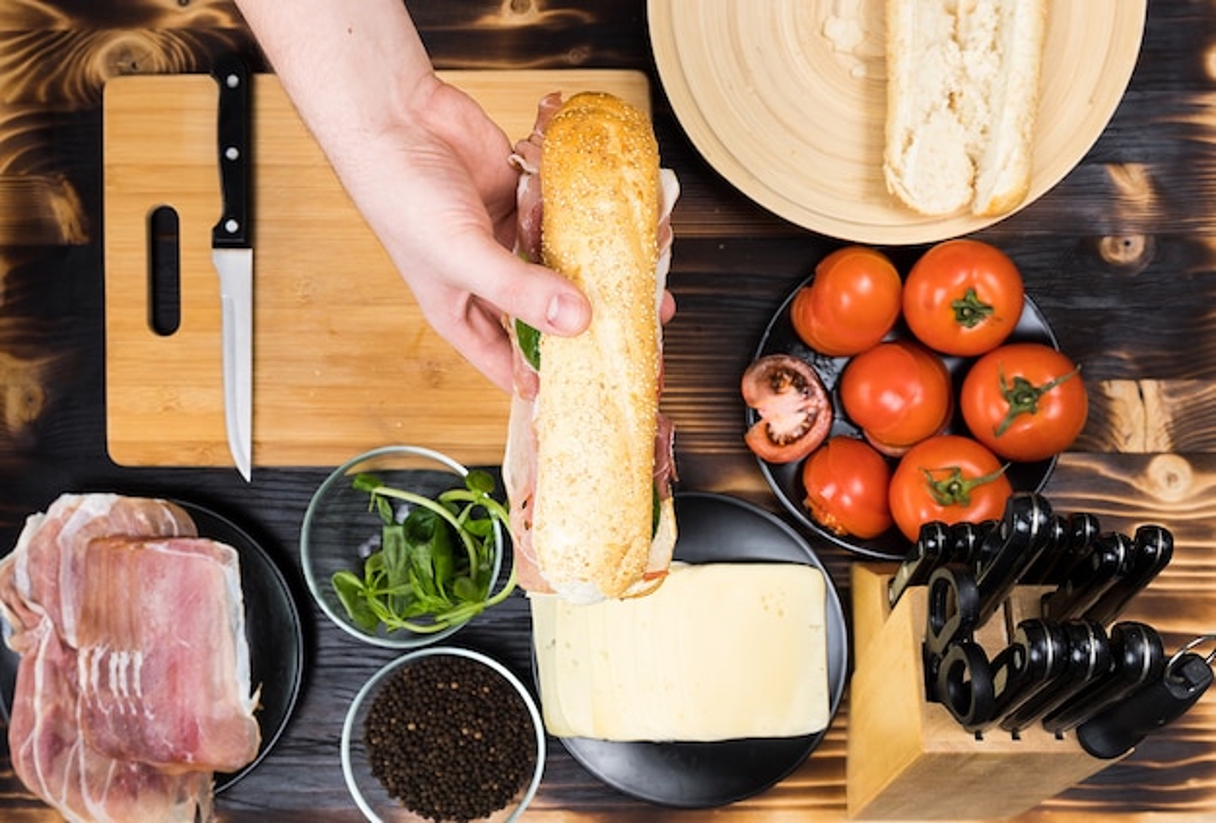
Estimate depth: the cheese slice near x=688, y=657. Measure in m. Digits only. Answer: 0.916
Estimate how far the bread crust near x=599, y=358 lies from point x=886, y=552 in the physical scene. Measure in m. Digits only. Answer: 0.227
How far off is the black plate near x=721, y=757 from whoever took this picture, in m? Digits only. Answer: 0.926
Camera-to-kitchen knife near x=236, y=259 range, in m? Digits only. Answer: 0.926
